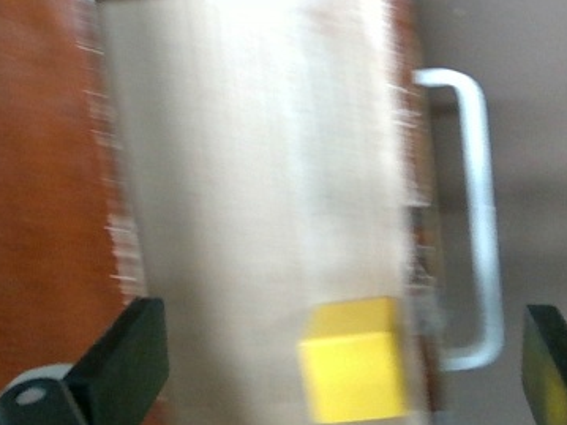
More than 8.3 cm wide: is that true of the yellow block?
no
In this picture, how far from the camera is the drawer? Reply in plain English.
I'd say 34.2 cm.
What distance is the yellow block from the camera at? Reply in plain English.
The camera is 30.1 cm from the yellow block.
